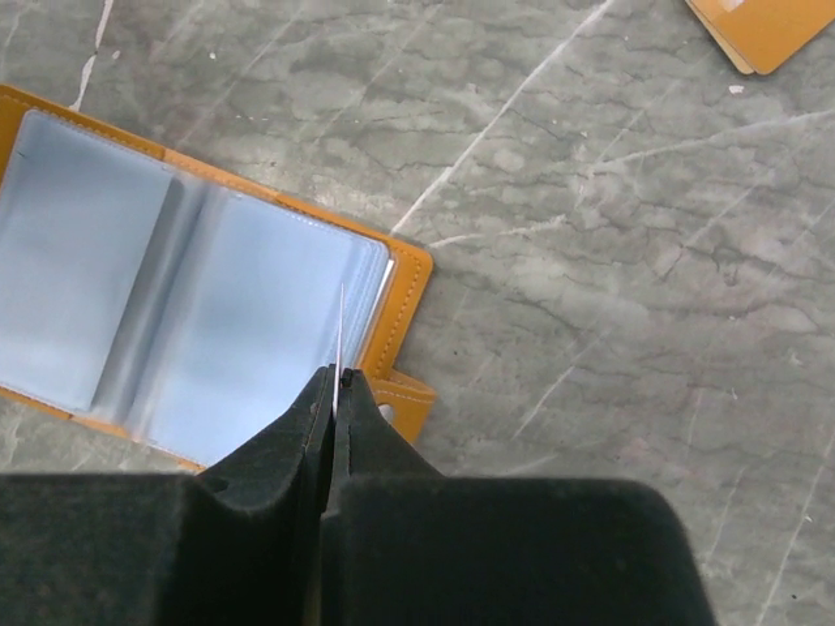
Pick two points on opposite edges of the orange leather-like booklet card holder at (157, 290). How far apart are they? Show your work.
Actual size ≈ 10.0 cm
Edge pixels: (140, 440), (237, 177)
Apparent size = √((237 − 140)² + (440 − 177)²) = 280 px
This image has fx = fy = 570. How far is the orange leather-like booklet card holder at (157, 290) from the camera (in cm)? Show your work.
Distance from the camera = focal length × actual size ÷ apparent size = 570 × 10.0 ÷ 280 = 20.4 cm
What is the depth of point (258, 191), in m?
0.196
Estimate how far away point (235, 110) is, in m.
0.199
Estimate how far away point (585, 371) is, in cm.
19.0
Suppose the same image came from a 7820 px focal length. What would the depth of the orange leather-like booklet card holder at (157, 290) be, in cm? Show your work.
Distance from the camera = focal length × actual size ÷ apparent size = 7820 × 10.0 ÷ 280 = 279.3 cm
